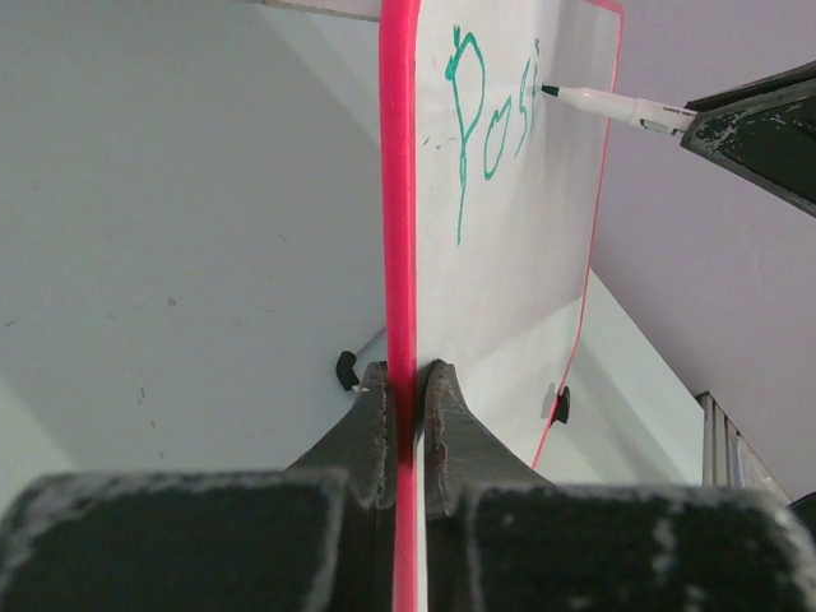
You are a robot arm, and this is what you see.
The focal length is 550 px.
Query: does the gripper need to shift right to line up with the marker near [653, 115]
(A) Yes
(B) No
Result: A
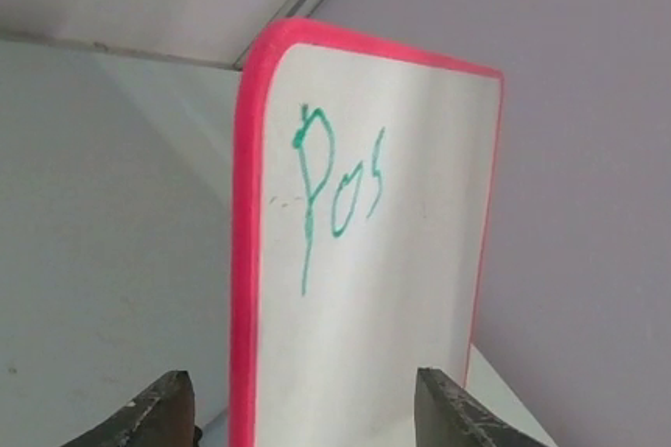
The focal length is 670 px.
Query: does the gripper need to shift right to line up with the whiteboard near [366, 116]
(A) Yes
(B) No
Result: A
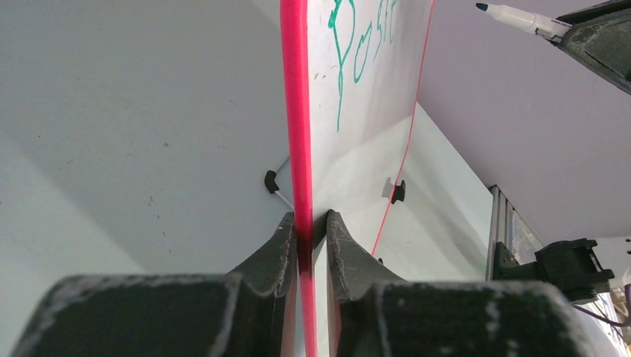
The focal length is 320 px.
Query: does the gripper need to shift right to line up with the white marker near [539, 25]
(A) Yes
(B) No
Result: A
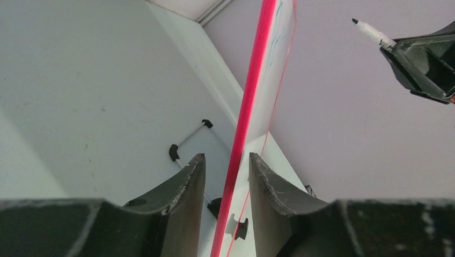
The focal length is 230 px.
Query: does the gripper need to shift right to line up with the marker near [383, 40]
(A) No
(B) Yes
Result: B
